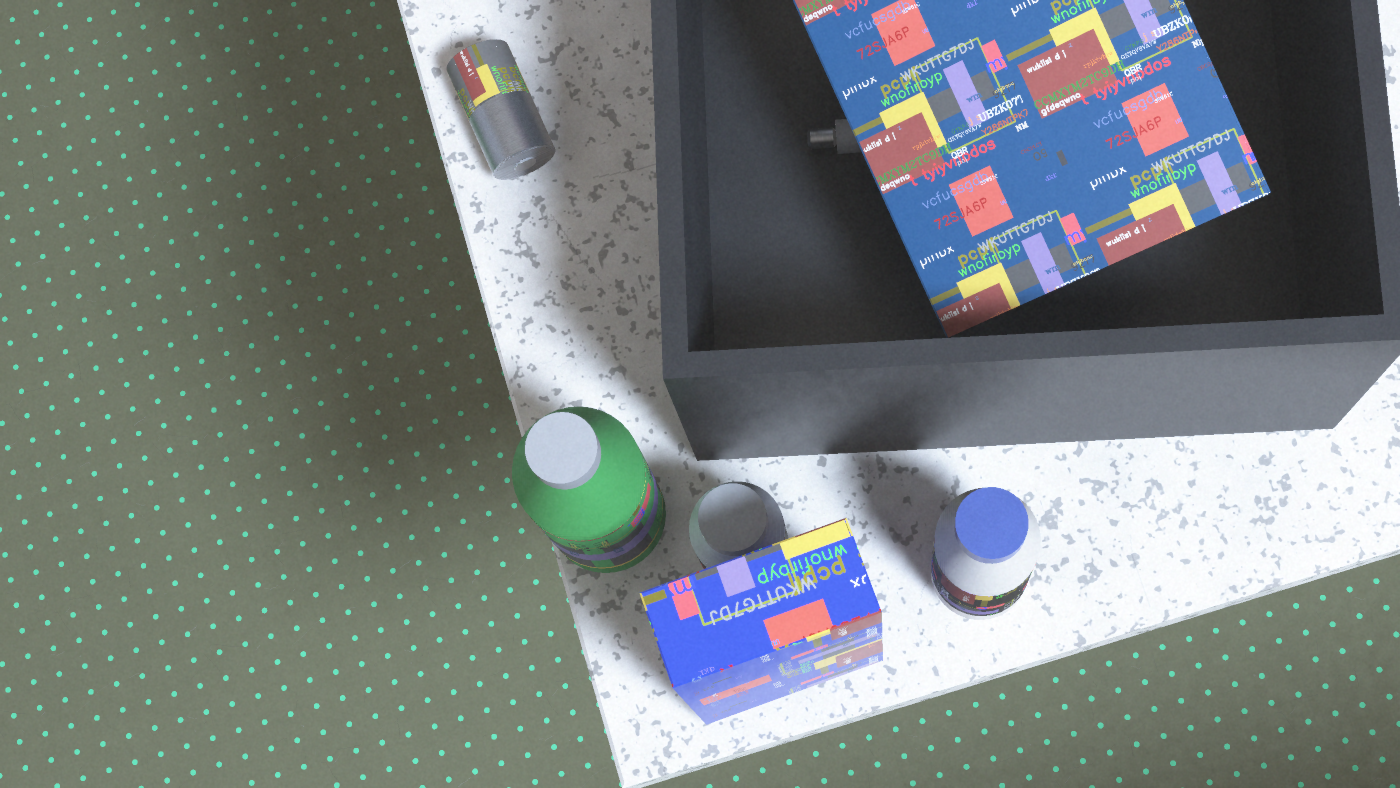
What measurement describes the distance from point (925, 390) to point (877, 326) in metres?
0.14

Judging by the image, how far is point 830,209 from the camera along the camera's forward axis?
111.6 centimetres

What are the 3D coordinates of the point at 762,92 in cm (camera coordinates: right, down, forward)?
(3.1, -14.9, 113.2)

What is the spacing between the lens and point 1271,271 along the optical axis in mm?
1091

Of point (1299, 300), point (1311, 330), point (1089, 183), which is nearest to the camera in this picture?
point (1311, 330)

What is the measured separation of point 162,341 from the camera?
1.90 metres

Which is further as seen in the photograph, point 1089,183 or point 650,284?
point 650,284

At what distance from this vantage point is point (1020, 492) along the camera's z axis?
3.544 feet

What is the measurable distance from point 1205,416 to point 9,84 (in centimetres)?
126.2

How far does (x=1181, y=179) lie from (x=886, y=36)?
0.14 metres

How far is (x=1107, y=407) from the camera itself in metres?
1.01

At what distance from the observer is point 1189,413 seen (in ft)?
3.38

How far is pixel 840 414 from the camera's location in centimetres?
100.8

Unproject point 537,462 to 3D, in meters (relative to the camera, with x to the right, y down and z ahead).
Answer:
(-0.067, 0.028, 0.940)

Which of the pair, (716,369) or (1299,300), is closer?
(716,369)

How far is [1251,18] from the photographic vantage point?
3.676 ft

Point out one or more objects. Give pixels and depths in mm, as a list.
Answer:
- box (767, 622): 903 mm

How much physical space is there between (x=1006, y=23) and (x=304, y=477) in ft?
3.32
